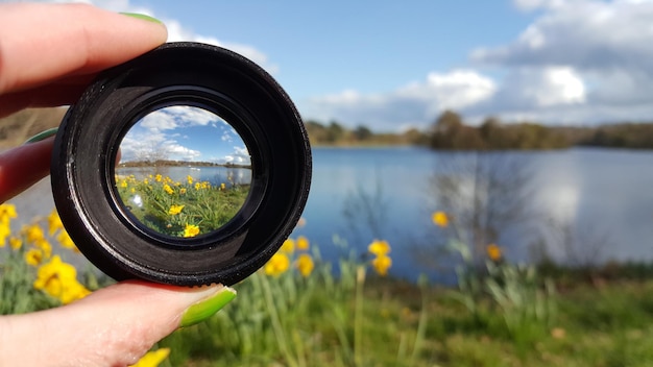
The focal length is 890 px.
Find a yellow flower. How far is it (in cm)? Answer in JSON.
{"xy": [59, 280], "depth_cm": 129.8}
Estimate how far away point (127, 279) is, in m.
0.78
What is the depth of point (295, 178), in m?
0.80
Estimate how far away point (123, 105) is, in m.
0.78
